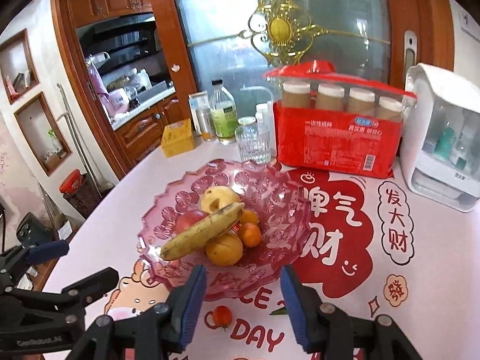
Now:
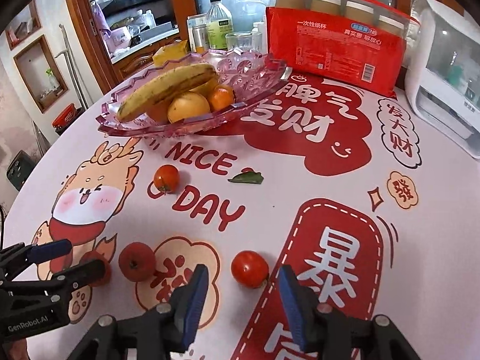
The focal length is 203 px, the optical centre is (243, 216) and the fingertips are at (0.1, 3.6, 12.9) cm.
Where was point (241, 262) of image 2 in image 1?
out of view
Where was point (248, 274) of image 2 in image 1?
out of view
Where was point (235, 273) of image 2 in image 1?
out of view
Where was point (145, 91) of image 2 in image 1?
[187, 242]
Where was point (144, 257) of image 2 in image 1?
out of view
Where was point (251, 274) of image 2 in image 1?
out of view
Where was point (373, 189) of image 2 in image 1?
[372, 299]
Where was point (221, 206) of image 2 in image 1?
[267, 334]
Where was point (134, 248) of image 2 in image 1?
out of view
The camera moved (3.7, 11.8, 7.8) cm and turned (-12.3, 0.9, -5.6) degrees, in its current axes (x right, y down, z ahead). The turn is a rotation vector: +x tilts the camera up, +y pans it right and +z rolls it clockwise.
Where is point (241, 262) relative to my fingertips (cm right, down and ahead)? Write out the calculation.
Same point in image 1: out of view, so can't triangulate
Estimated depth ≈ 14.5 cm
Right of the camera = (x − centre x) × depth / focal length = (241 − 243) × 14.5 / 203 = -0.1 cm
Down from the camera = (y − centre y) × depth / focal length = (262 − 216) × 14.5 / 203 = 3.3 cm
From the fingertips = (right, down, depth) − fingertips = (-0.1, 3.3, 14.5) − (0.1, 3.6, 12.9) = (-0.2, -0.3, 1.6) cm
Between the fingers? no
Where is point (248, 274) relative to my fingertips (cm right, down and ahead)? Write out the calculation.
Same point in image 1: out of view, so can't triangulate
Estimated depth ≈ 14.1 cm
Right of the camera ≈ 0.4 cm
Down from the camera ≈ 4.2 cm
From the fingertips = (right, down, depth) − fingertips = (0.4, 4.2, 14.1) − (0.1, 3.6, 12.9) = (0.3, 0.6, 1.2) cm
Between the fingers? maybe
